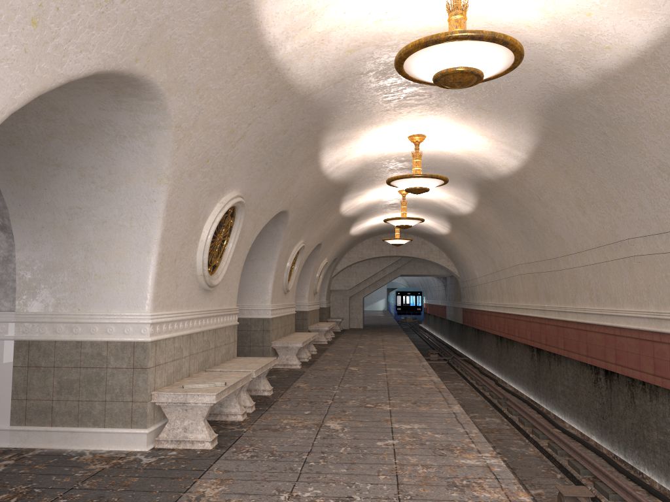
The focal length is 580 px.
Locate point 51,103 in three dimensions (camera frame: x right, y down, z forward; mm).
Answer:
(-2129, -1108, 4356)

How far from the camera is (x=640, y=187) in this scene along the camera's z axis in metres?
6.82

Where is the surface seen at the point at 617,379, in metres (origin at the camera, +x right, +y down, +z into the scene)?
(4.27, 1.94, 8.78)

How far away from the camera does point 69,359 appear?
17.5 ft

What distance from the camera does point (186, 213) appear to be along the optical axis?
5.77m

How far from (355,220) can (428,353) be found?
9375 mm

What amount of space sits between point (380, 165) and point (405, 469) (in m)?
7.42

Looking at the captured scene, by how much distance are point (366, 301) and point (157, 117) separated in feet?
188

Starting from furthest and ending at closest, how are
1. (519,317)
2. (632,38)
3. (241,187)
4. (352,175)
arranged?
(519,317) → (352,175) → (241,187) → (632,38)

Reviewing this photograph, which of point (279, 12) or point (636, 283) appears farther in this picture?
point (636, 283)

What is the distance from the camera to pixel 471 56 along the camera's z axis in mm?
4323

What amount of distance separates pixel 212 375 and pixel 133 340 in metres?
1.40

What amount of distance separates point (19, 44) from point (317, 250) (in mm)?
13853

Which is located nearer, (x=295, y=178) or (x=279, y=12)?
(x=279, y=12)

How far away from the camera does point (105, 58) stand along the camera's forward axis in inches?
134

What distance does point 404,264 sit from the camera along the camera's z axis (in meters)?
25.3

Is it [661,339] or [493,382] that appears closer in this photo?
[661,339]

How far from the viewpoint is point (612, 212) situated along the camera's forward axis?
7829 millimetres

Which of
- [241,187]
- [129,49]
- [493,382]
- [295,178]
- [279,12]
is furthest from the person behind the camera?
[493,382]

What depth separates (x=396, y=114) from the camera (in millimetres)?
8207

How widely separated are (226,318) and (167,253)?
2.57 m

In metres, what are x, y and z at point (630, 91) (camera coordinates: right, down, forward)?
(2.88, -1.56, 5.65)

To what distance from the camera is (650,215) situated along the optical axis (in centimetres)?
691
